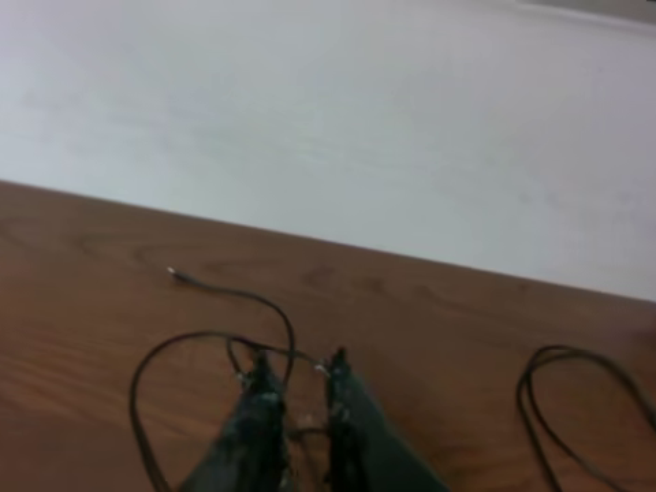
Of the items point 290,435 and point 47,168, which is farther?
point 47,168

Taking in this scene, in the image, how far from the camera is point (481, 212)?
2.138 feet

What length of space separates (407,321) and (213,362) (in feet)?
0.845

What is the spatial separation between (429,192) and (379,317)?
0.630 ft

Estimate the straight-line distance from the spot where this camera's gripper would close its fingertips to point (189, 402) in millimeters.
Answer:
392

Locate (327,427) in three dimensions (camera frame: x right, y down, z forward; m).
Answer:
(-0.001, 0.185, 0.454)

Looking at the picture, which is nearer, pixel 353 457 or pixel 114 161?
pixel 353 457

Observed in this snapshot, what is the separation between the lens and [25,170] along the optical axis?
2.125ft

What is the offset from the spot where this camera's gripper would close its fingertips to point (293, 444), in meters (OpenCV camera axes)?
(-0.027, 0.160, 0.338)

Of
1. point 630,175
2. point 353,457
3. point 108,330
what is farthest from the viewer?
point 630,175

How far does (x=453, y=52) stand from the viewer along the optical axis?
1.725 ft

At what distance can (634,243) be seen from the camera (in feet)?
2.202

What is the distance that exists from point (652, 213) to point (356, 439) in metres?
0.729

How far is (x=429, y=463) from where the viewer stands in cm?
44.4

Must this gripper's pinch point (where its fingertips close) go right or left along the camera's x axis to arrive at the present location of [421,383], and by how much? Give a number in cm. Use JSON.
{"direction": "right", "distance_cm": 11.4}

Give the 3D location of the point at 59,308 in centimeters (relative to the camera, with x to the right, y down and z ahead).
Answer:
(-31.7, 7.3, 49.7)

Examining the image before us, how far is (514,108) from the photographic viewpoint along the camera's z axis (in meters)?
0.563

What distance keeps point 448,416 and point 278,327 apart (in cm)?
21.7

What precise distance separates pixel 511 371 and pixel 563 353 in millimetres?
93

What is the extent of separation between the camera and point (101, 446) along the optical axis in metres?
0.388

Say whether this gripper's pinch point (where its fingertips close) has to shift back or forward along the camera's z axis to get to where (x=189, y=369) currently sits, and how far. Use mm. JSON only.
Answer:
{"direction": "forward", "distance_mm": 376}

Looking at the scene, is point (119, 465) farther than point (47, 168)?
No

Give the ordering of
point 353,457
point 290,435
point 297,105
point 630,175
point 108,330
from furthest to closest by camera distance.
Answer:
point 630,175, point 297,105, point 108,330, point 290,435, point 353,457

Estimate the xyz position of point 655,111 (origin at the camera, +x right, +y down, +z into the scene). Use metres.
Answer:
(0.391, -0.162, 0.559)

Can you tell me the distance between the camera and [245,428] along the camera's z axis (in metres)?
0.068

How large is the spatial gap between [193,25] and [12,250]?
37.4 cm

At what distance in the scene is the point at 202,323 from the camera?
526mm
